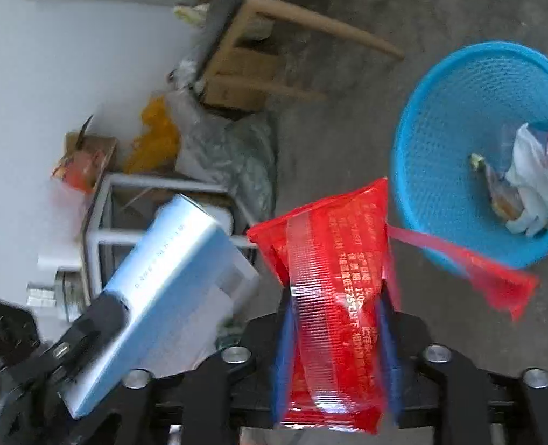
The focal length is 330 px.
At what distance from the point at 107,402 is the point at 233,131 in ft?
4.39

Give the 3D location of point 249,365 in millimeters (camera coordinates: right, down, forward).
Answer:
(-7, 36, 79)

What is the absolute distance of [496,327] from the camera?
0.44 metres

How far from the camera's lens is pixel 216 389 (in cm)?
7.1

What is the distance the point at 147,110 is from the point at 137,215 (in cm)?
66.7

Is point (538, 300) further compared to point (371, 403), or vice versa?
point (538, 300)

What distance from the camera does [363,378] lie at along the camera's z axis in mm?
97

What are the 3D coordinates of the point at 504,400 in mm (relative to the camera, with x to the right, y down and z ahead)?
(52, 44, 56)

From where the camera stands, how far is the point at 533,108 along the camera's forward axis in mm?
329

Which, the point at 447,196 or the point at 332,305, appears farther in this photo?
the point at 447,196

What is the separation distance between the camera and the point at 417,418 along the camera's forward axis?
0.06 meters

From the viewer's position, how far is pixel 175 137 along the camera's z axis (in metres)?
1.76

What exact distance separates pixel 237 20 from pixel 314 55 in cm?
58.2

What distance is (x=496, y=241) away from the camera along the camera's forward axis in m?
0.37

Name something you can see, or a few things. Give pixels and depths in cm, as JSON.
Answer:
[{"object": "basket", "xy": [441, 116], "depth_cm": 39.7}, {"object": "red plastic wrapper", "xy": [336, 288], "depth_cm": 10.7}]

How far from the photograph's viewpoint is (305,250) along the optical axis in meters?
0.12

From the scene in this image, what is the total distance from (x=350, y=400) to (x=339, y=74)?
97.8cm

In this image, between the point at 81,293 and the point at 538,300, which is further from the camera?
the point at 81,293
